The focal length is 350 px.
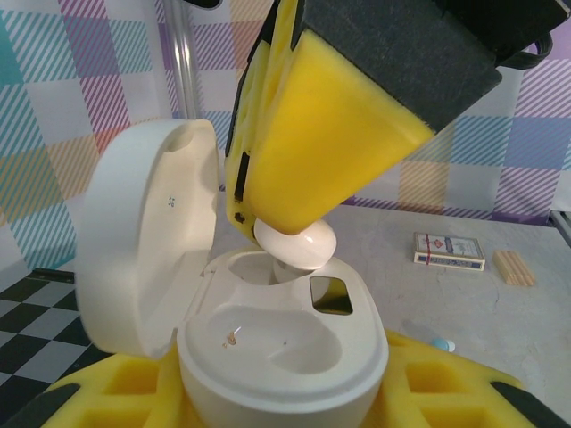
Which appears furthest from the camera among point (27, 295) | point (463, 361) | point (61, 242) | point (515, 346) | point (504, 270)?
point (61, 242)

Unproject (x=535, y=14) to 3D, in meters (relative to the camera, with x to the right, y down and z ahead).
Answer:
(0.061, -0.048, 0.083)

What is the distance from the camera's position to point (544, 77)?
0.555 metres

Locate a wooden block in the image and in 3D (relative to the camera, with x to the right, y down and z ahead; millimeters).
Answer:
(515,268), at (300, 69, 444)

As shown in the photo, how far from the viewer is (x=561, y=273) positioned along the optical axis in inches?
17.82

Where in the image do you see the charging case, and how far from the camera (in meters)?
(281, 349), 0.062 meters

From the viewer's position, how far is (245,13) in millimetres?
687

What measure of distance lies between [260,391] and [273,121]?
4.8cm

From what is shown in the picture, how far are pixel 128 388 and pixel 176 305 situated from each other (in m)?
0.017

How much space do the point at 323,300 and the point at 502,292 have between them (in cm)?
44.4

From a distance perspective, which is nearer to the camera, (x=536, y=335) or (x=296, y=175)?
(x=296, y=175)

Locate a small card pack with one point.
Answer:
[448, 251]

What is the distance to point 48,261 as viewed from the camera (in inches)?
21.21

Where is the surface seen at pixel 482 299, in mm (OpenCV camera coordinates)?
(241, 100, 414)

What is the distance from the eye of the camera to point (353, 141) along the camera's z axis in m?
0.069

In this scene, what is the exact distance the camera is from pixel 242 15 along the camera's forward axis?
69.1cm

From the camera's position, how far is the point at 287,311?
0.069 m

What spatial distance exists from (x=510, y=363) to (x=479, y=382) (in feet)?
1.124

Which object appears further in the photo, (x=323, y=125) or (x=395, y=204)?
(x=395, y=204)

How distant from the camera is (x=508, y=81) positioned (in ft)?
1.884
